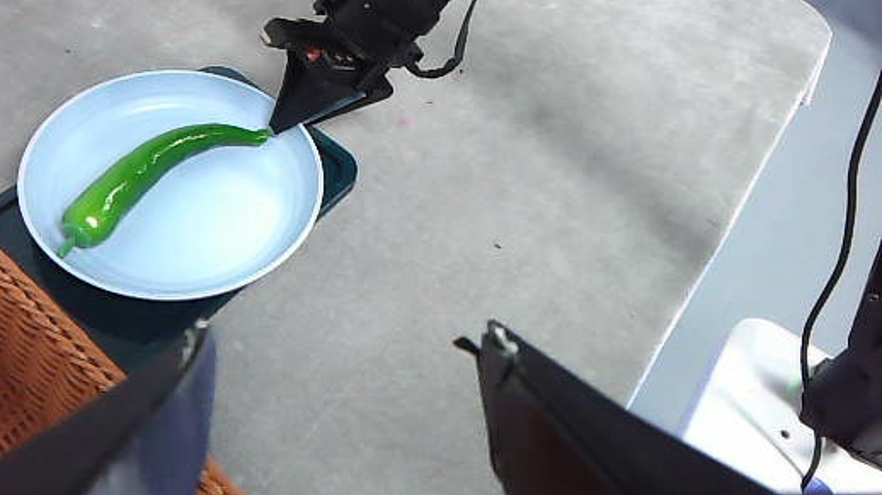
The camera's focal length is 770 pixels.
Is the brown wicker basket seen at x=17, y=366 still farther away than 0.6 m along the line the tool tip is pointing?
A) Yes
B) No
B)
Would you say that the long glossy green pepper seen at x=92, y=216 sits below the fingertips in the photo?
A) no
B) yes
A)
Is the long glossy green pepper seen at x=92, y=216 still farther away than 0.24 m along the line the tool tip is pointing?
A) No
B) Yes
B)
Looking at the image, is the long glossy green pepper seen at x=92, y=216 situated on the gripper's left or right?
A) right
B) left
B)
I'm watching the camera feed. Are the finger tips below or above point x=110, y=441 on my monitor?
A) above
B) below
A)
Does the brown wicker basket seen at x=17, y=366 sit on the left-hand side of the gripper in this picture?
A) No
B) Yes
B)
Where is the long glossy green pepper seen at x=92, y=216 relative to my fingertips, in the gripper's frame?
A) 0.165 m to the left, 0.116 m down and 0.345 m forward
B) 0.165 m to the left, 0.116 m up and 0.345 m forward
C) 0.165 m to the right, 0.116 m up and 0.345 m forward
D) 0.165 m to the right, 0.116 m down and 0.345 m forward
A)
